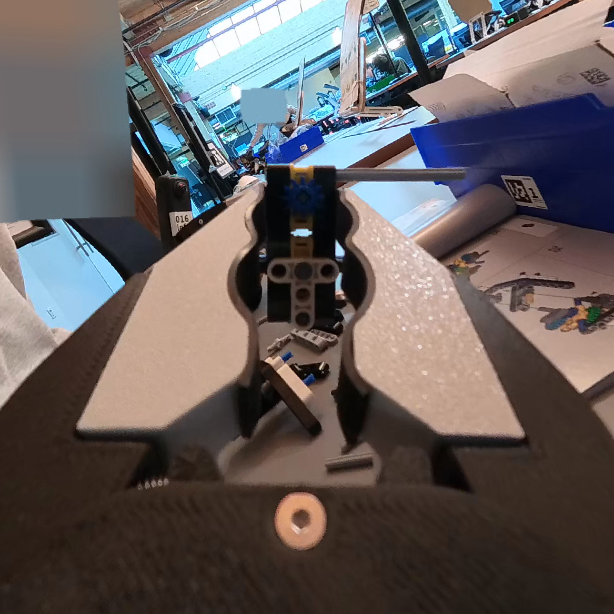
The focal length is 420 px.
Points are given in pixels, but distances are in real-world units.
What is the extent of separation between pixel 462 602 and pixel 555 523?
1.8 centimetres

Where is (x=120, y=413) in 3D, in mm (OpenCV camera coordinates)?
(-29, 15, 70)

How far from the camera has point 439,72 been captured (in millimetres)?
2698

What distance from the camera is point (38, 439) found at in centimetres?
6.7

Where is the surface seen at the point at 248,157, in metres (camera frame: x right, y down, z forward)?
(-0.489, -1.283, 3.331)

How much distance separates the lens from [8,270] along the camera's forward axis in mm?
349

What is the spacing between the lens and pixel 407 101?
4127mm

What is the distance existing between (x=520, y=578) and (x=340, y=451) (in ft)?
0.659

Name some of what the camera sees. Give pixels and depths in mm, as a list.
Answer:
- long grey axle (400, 174): 145 mm
- partly built lego model (301, 248): 141 mm

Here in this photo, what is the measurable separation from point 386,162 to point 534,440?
90.7cm

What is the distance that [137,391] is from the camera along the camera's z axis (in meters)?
0.073

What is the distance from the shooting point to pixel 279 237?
140 millimetres

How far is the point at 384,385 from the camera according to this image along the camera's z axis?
74 millimetres

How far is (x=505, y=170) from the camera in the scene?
13.06 inches
